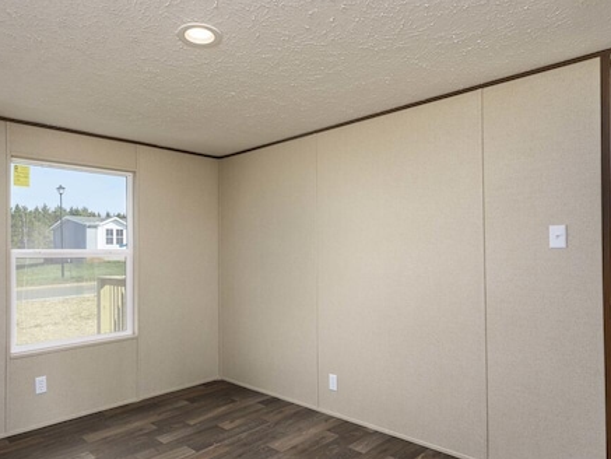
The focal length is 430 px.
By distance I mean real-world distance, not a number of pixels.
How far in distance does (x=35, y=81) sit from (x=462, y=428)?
11.1 feet

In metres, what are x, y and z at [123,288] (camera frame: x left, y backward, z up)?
(1.66, -3.83, -0.54)

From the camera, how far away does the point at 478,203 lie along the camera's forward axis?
109 inches

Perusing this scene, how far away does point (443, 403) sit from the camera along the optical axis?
2.87m

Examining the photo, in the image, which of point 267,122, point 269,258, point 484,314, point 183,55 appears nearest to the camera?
point 183,55

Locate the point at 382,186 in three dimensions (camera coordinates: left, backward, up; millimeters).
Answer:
(-560, -3243, 311)

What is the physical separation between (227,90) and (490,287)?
2.04 metres

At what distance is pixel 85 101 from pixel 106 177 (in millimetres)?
1068

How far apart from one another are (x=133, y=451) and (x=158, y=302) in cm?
144

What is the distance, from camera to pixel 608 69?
236 cm

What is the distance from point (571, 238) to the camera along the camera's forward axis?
95.2 inches

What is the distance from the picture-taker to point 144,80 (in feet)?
8.30

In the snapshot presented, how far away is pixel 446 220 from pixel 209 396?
2.66 metres

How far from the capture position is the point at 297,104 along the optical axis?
9.93 feet

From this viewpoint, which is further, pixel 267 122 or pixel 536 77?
pixel 267 122

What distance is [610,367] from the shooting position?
7.47 feet

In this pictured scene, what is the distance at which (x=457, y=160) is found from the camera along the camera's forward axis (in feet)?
9.40

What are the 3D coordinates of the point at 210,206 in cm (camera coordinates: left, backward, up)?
(101, -450, 24)

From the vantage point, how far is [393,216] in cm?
316

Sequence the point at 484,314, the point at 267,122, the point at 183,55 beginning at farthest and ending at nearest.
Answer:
the point at 267,122 > the point at 484,314 > the point at 183,55

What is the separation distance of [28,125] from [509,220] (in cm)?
345

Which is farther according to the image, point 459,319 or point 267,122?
point 267,122

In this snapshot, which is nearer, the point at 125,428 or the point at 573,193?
the point at 573,193
